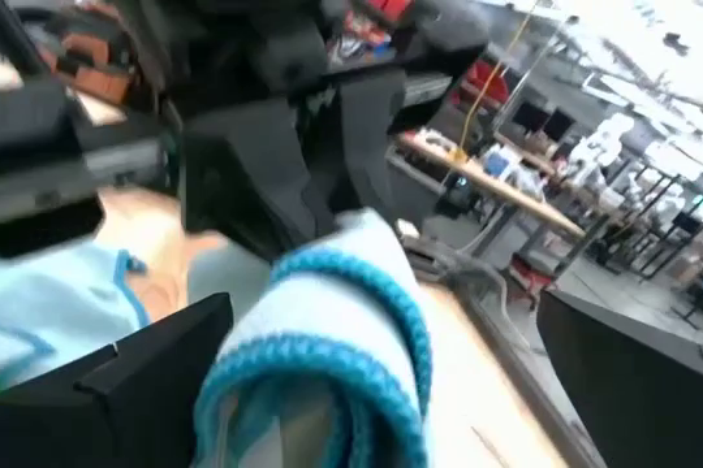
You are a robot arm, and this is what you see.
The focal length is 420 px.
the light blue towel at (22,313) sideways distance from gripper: left 196mm
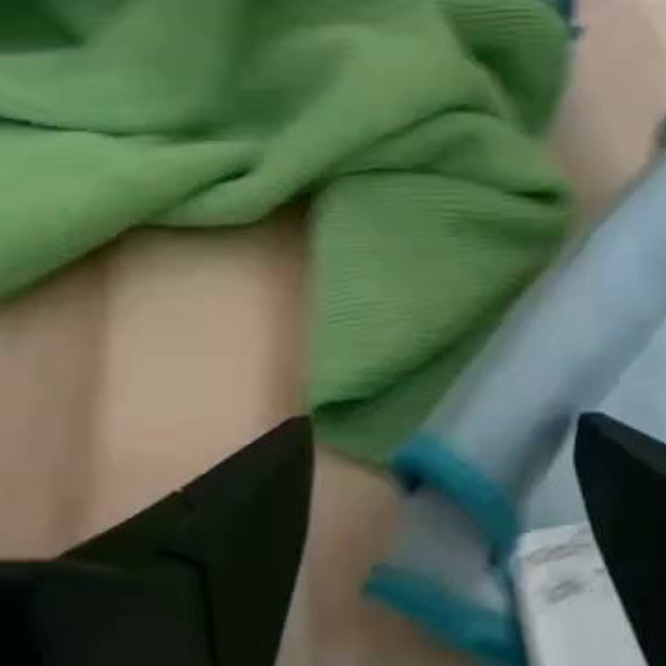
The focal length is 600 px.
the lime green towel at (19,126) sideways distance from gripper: left 101mm
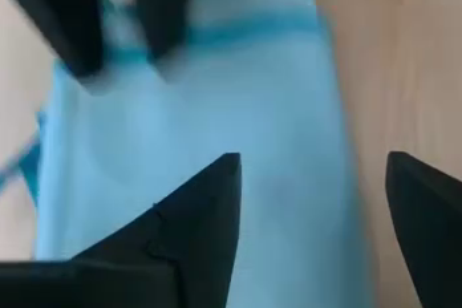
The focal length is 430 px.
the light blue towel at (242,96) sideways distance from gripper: left 22mm
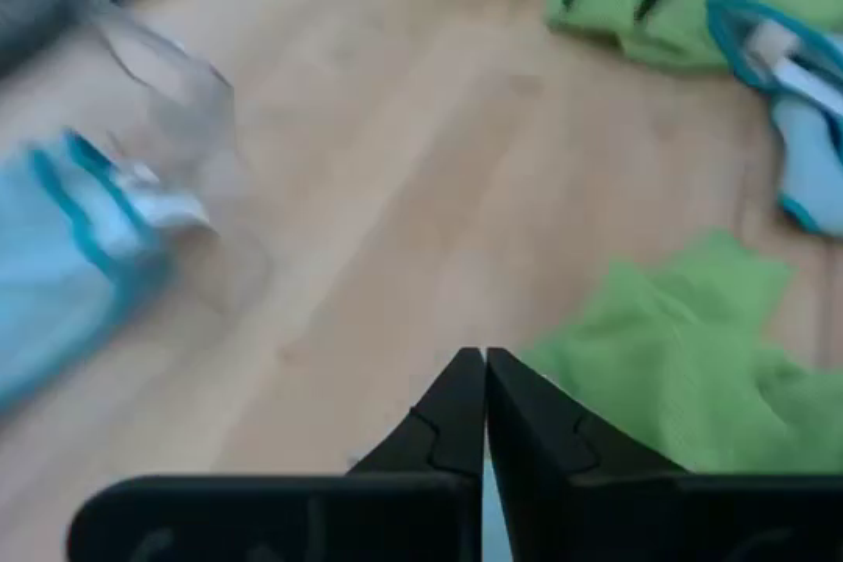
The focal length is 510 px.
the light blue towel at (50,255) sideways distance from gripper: left 198mm
